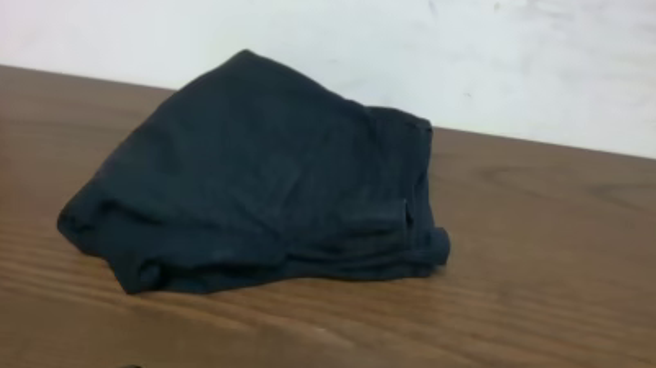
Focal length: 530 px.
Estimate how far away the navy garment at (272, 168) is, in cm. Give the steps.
True size ≈ 26.3 cm
Endpoints: (89, 181), (428, 157)
Size in pixels = sqrt((428 - 89)^2 + (181 - 157)^2) = 340 px
Distance = focal length * true size / size in pixels = 530 * 26.3 / 340 = 41.0 cm
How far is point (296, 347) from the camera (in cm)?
31.3
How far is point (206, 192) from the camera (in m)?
0.374
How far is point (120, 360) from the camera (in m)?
0.290
